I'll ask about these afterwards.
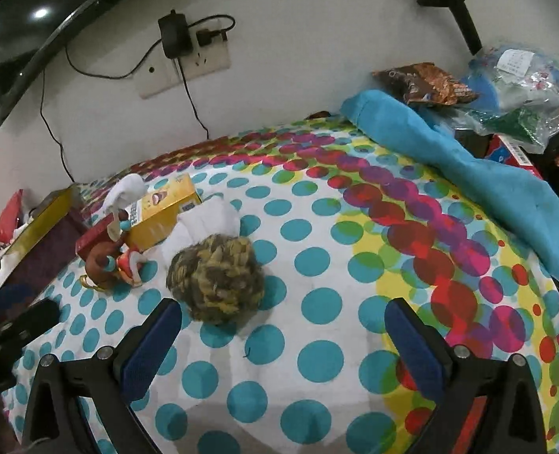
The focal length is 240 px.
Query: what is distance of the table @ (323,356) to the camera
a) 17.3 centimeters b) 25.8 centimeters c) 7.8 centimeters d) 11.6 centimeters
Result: d
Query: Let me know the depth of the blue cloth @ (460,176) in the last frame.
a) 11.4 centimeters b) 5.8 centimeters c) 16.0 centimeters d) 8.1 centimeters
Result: c
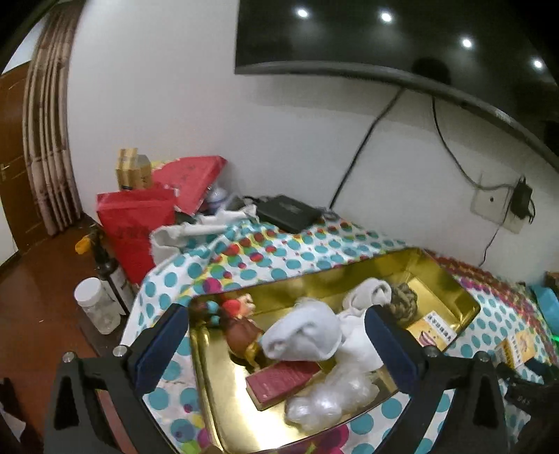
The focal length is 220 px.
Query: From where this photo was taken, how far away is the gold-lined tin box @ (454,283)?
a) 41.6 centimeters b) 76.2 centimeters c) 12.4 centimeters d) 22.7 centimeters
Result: d
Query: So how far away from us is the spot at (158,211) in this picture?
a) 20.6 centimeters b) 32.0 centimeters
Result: b
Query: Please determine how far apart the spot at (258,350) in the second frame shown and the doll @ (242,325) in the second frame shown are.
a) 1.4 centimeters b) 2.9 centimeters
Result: b
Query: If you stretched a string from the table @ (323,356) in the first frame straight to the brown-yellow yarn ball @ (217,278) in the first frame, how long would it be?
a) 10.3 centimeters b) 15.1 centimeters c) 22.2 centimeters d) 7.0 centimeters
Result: d
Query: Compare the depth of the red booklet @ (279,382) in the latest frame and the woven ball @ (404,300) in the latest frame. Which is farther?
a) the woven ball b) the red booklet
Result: a
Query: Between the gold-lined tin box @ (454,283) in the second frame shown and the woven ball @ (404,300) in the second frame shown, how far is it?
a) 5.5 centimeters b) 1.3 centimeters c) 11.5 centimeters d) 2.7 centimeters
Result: c
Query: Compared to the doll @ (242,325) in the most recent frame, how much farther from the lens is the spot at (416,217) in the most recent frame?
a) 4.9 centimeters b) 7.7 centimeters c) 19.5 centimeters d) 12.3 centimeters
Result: c
